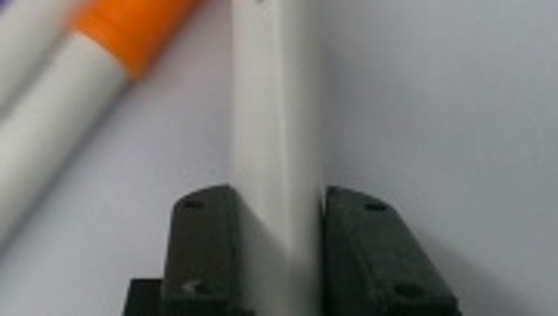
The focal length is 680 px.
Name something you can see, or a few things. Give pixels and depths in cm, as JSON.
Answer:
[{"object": "magenta marker", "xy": [274, 100], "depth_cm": 10.2}]

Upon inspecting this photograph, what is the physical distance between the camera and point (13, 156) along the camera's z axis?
0.126 m

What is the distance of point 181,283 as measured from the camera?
0.074m

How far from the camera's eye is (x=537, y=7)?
14.6cm

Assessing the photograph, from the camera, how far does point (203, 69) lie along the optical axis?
0.474 ft

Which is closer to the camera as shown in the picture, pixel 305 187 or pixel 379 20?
pixel 305 187

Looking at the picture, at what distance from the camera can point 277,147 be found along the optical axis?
0.099 m

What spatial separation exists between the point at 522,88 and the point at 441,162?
0.023 meters

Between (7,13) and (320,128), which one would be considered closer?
(320,128)

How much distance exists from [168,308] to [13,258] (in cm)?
7.4

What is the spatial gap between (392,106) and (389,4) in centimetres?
2.4

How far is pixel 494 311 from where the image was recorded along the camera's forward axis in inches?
4.96

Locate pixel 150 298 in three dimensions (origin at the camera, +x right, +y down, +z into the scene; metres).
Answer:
(-0.017, 0.018, 0.086)

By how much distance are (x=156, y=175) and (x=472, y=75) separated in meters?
0.067

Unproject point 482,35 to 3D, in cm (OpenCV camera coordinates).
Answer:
(4.1, -2.5, 14.5)

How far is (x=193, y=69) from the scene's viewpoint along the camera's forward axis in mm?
144

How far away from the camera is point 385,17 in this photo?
0.147 meters
